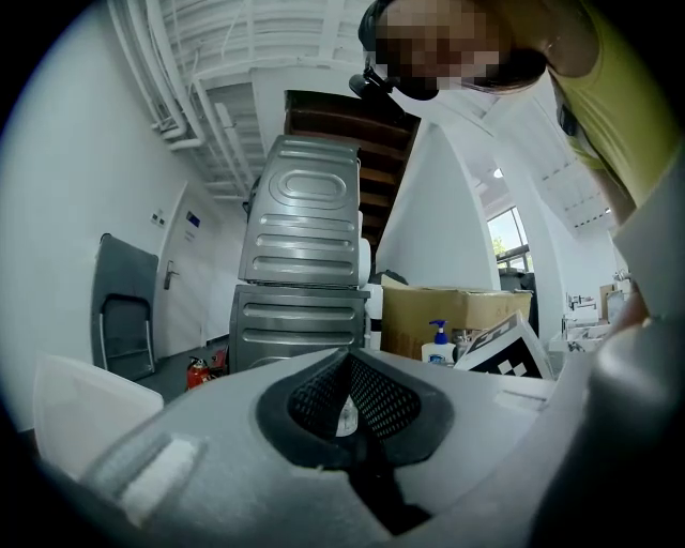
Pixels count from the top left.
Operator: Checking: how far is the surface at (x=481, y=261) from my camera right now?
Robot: 2.7 feet
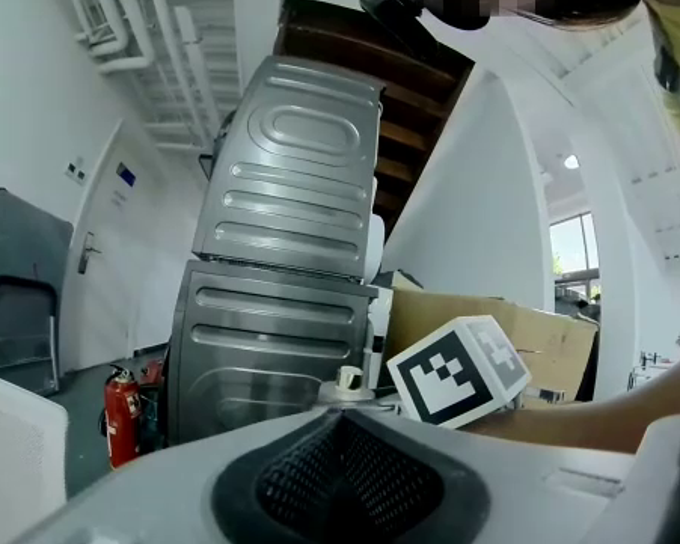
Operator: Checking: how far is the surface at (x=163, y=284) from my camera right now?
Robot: 7.8 feet
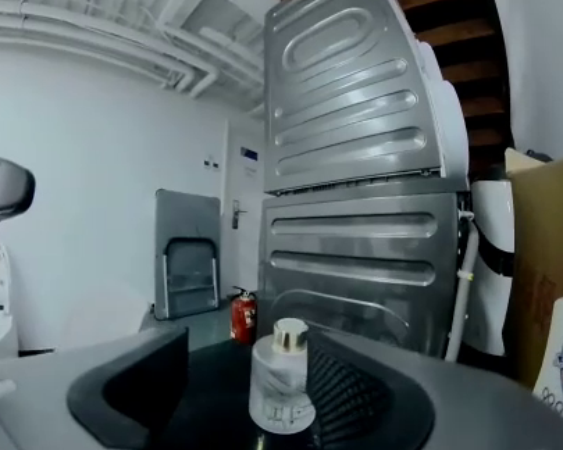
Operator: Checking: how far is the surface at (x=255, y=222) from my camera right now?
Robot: 8.2 feet
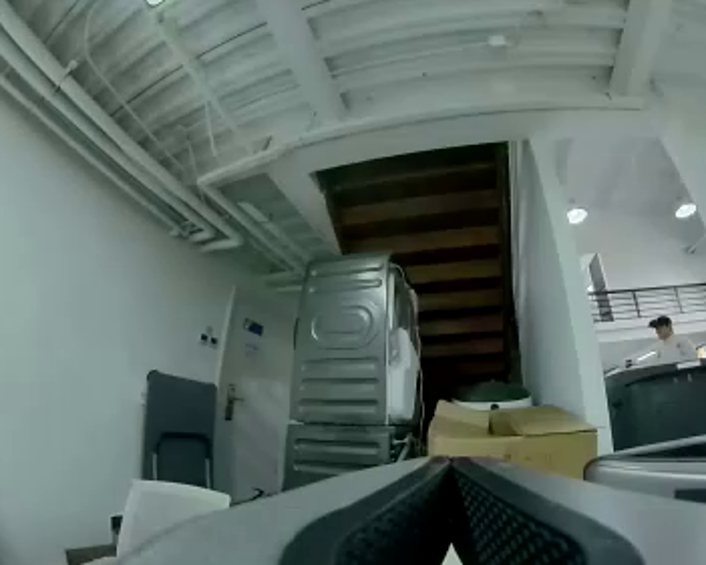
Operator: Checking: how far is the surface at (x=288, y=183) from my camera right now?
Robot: 6.8 feet
